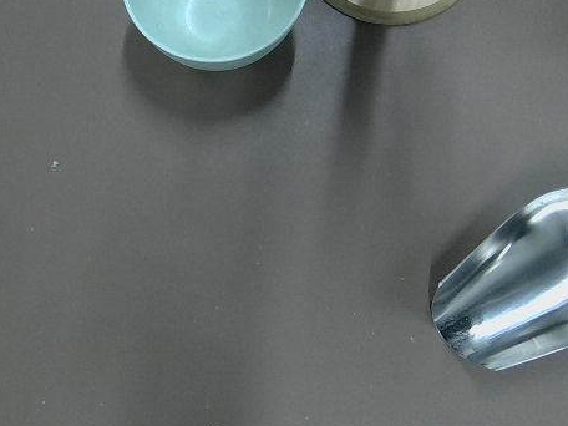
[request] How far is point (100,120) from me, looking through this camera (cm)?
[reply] About 44.1 cm
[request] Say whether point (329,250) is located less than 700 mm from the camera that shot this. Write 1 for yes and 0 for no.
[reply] 1
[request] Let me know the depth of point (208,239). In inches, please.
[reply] About 16.8 in
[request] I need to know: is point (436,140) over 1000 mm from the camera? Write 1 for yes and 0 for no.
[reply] 0
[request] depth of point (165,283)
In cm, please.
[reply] About 42.0 cm
